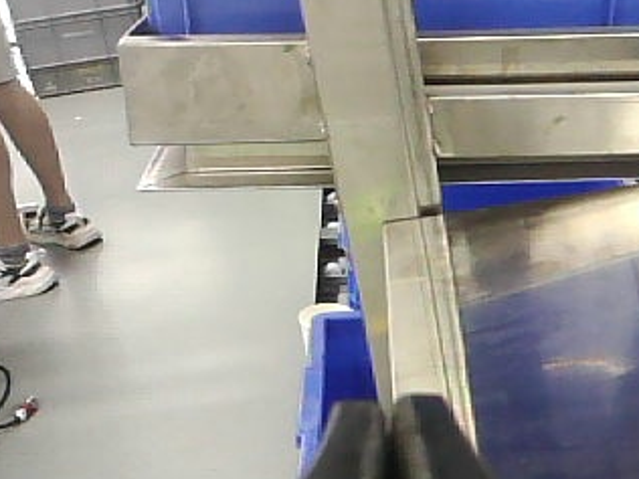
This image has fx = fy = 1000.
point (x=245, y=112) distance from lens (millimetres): 647
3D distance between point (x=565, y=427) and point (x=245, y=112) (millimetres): 333
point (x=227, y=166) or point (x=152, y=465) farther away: point (x=152, y=465)
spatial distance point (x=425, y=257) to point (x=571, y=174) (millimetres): 125
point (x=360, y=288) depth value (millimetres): 638
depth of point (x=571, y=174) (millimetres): 617
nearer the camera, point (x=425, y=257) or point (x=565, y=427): point (x=565, y=427)
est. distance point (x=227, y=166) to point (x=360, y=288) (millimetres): 123
